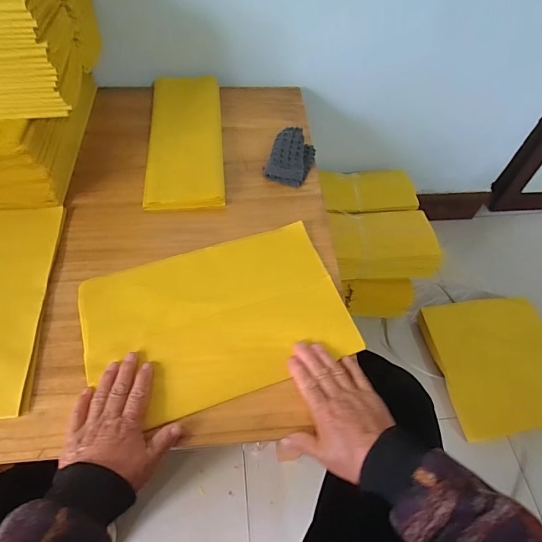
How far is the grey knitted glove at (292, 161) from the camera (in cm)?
63.8
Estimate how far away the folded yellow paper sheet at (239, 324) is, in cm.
48.4
